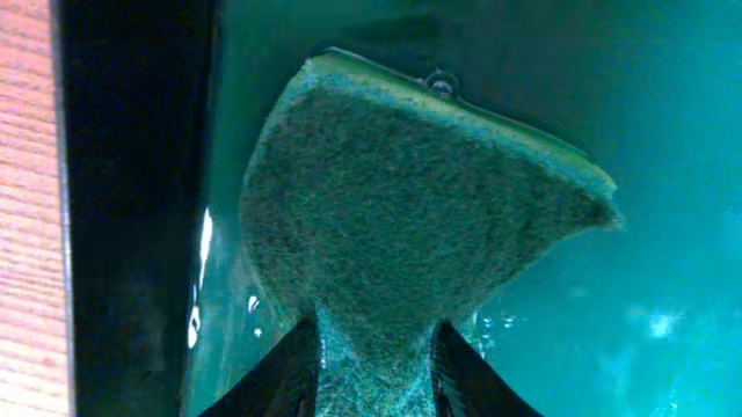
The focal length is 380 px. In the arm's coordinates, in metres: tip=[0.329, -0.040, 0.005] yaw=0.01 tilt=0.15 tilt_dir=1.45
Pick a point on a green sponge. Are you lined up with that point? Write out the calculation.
Green sponge: pixel (413, 195)
Spot straight below the gripper: (369, 342)
Error right in the picture ≈ 0.008 m
Error up in the picture ≈ 0.041 m
Picture right, in the arm's axes = (cos(yaw), sin(yaw)) = (cos(0.01), sin(0.01)) = (1.000, 0.010)
Picture up, in the arm's axes = (-sin(yaw), cos(yaw)) = (-0.010, 1.000)
Move = error right · picture right + error up · picture up = 0.008 · (1.000, 0.010) + 0.041 · (-0.010, 1.000) = (0.008, 0.041) m
New position = tip + move = (0.329, -0.040) + (0.008, 0.041) = (0.337, 0.001) m
Distance to move = √(0.008² + 0.041²) = 0.042 m
Lined up (within 0.02 m)? 0.042 ≥ 0.02, so no
